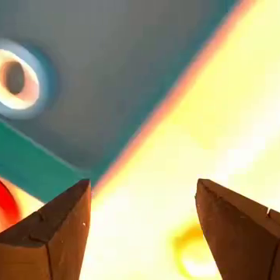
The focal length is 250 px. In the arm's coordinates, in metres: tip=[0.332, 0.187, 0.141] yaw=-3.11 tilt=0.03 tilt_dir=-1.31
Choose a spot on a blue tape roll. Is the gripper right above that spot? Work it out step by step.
Blue tape roll: pixel (11, 78)
Going straight down, the gripper lands at: (129, 115)
Offset right in the picture ≈ -0.105 m
Offset up in the picture ≈ 0.037 m
Picture right, in the arm's axes = (cos(yaw), sin(yaw)) = (cos(-3.11), sin(-3.11)) = (-1.000, -0.032)
Picture up, in the arm's axes = (-sin(yaw), cos(yaw)) = (0.032, -1.000)
Move = offset right × picture right + offset up × picture up = -0.105 × (-1.000, -0.032) + 0.037 × (0.032, -1.000) = (0.106, -0.034) m
Goal = tip + move = (0.332, 0.187) + (0.106, -0.034) = (0.438, 0.153) m
Length of the move = √(0.106² + (-0.034)²) = 0.111 m
Lined up (within 0.02 m)? 0.111 ≥ 0.02, so no
